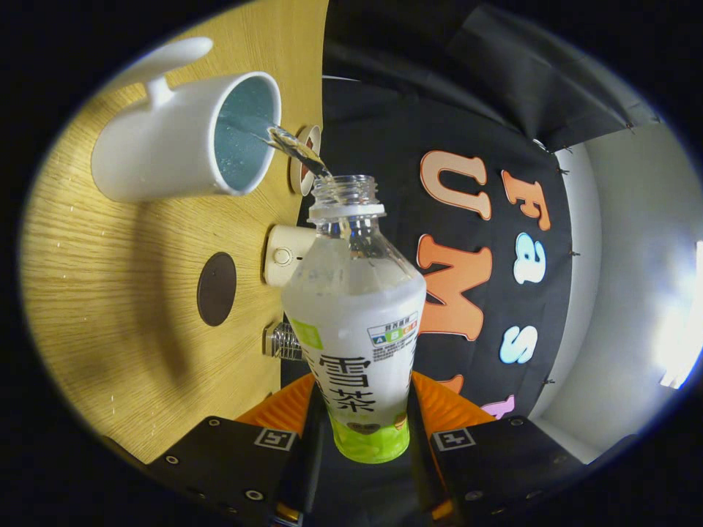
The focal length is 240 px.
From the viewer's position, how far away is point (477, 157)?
0.797 meters

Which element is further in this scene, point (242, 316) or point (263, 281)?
point (263, 281)

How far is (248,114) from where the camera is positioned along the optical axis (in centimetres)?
9.4

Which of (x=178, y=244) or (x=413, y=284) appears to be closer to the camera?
(x=413, y=284)

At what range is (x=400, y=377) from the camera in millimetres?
95

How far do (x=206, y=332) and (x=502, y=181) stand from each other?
1099mm

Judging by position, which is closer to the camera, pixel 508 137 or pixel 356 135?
pixel 356 135

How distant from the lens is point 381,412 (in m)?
0.098

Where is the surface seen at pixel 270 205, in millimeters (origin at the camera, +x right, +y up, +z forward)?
(-152, 125, 421)

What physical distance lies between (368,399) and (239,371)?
324 mm

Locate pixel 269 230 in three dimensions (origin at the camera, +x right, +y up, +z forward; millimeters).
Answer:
(-157, 72, 435)

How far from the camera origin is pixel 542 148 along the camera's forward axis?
917mm

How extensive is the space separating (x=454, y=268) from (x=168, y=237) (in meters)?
0.738

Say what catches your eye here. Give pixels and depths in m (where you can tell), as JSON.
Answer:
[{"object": "white wall", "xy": [625, 242]}, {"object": "black cloth wall", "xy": [391, 132], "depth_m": 0.743}, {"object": "bright strip light", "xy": [692, 315]}, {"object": "light wooden table", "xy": [113, 307]}]

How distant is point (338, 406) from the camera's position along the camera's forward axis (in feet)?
0.330

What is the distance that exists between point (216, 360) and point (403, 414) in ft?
0.823

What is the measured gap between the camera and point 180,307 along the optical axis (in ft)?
0.600

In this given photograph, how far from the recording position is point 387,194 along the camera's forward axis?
2.361 ft
